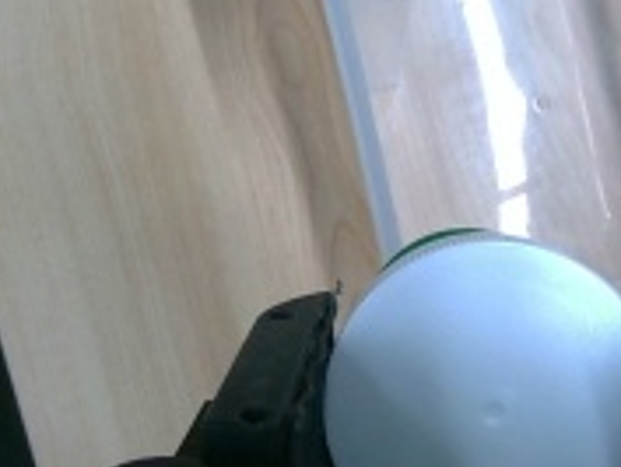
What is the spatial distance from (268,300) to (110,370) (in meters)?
0.065

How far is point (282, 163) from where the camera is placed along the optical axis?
11.58 inches

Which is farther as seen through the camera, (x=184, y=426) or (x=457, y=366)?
(x=184, y=426)

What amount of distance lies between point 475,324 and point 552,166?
0.216 metres

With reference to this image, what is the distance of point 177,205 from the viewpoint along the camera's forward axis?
297mm

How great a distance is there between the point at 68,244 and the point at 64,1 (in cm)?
8.9

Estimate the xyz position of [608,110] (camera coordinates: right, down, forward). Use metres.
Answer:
(0.114, -0.047, 0.284)

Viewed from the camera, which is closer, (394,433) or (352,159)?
(394,433)

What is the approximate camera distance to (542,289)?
8.5 cm

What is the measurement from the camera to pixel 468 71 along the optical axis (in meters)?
0.289

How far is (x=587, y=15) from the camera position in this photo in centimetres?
28.7

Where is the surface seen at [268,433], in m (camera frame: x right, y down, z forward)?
(-0.004, 0.019, 0.072)

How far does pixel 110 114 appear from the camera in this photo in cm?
30.1

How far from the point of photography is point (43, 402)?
0.297 metres

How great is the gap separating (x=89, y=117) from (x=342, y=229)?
0.335ft

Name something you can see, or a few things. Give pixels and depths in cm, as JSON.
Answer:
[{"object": "white bulb", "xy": [489, 402], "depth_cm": 8.4}]

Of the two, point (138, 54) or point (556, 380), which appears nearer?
point (556, 380)

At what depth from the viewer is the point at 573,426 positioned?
83 millimetres
